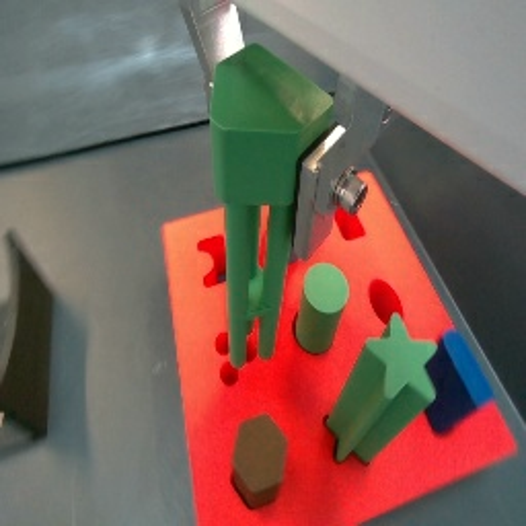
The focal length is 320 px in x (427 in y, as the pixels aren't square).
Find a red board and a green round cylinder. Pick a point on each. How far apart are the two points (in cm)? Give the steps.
Red board: pixel (296, 387), depth ≈ 24.7 cm
Green round cylinder: pixel (325, 290), depth ≈ 22.8 cm
Gap in the image plane ≈ 6.0 cm
Depth gap = 24.7 - 22.8 = 1.9 cm
Straight-line distance = √(gap in the image plane² + depth gap²) = √(6.0² + 1.9²) = 6.3 cm
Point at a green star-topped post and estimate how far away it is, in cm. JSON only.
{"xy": [389, 385], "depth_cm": 14.6}
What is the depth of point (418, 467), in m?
0.222
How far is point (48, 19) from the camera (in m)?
0.413
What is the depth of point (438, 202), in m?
0.351
